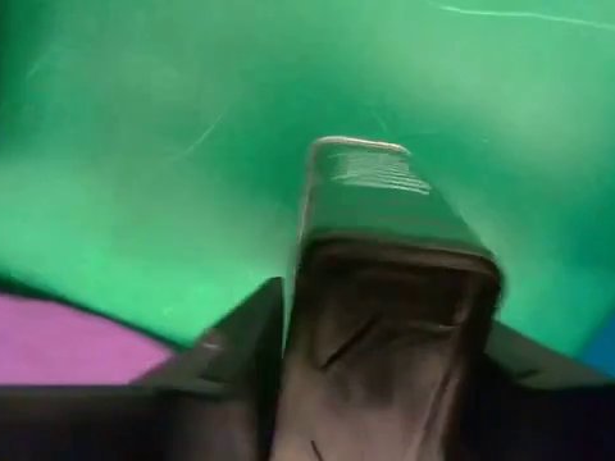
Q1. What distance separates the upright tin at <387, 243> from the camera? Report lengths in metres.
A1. 0.063 metres

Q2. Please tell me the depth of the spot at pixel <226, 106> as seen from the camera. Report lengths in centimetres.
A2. 13.2 centimetres

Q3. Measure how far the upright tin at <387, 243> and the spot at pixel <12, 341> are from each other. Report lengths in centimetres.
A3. 17.1 centimetres

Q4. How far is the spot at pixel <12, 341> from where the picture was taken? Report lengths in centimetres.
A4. 16.7 centimetres

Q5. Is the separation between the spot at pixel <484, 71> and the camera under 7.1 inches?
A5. Yes

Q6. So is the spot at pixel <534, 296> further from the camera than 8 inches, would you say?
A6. No

